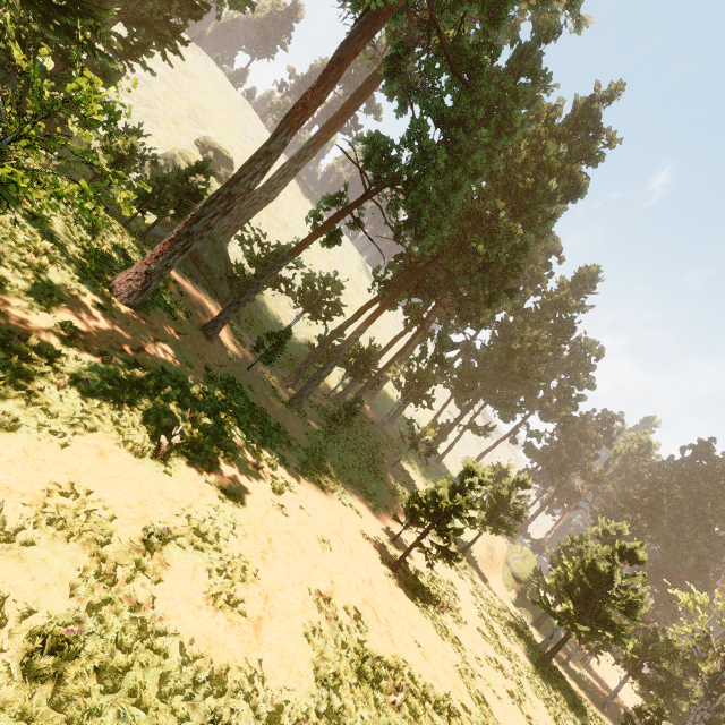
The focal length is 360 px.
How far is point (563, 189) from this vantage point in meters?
24.7

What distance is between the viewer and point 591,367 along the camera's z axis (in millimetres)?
53062

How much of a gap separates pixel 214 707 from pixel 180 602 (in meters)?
1.59

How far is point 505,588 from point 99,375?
147 ft

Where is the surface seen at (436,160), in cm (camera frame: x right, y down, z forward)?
(351, -955, 1712)

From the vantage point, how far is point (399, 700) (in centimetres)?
732

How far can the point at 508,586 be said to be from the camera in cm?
4000

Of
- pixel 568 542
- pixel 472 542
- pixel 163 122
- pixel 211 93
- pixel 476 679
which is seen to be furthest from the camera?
pixel 211 93

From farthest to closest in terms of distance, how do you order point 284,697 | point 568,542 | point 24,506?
point 568,542 → point 284,697 → point 24,506

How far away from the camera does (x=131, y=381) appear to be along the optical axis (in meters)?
10.5

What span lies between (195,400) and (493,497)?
28.0 m

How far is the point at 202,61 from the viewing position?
71500 millimetres

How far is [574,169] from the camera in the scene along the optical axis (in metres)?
23.6

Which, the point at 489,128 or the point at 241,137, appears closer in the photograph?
the point at 489,128

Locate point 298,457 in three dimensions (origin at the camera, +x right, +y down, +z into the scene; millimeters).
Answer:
(-3374, 4986, 19109)

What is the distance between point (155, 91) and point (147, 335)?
5086 centimetres

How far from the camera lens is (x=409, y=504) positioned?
16.8m

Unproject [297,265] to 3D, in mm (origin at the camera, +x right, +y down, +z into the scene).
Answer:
(-6446, -9585, 35875)

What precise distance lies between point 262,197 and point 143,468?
92.1 ft

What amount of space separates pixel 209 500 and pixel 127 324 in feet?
23.7

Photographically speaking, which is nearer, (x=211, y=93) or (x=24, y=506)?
(x=24, y=506)

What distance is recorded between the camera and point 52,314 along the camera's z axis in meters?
9.80

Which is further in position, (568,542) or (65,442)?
(568,542)
